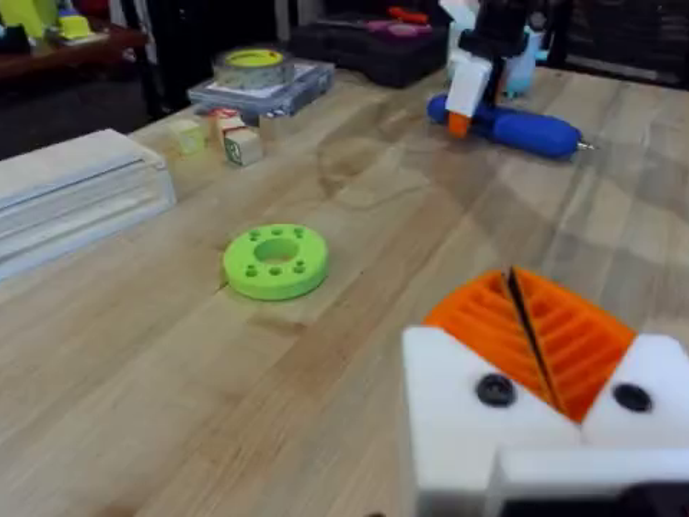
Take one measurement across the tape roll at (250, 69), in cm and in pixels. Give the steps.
Actual size: about 10.7 cm
Edges: (214, 68), (293, 68)
Apparent size = 293 - 214 = 79 px
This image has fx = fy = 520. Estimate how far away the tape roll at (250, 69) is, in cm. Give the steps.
Depth = focal length * actual size / apparent size = 520 * 10.7 / 79 = 70.4 cm
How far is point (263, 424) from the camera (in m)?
0.33
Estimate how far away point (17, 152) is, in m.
2.54
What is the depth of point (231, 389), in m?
0.35
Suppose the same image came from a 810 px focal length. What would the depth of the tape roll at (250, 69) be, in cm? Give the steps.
Depth = focal length * actual size / apparent size = 810 * 10.7 / 79 = 109.7 cm
